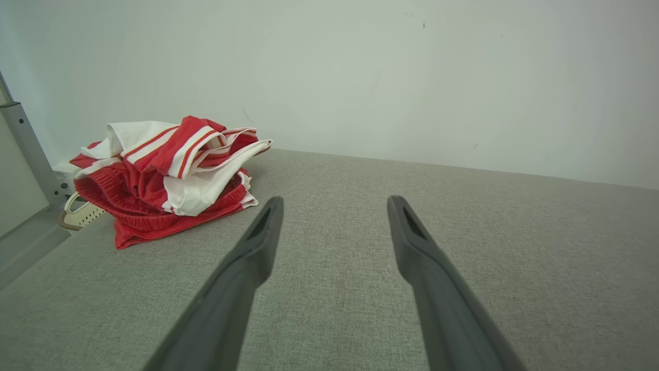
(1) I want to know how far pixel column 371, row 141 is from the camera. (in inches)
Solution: 24.9 inches
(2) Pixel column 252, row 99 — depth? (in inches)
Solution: 24.2 inches
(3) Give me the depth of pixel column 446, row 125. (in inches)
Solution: 23.6 inches
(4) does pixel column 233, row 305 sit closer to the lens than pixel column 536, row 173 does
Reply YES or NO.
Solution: YES
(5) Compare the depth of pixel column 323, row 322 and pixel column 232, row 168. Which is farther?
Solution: Pixel column 232, row 168
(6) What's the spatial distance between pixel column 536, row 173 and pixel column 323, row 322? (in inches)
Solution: 26.6 inches
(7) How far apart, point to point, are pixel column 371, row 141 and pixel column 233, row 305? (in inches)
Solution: 23.4 inches
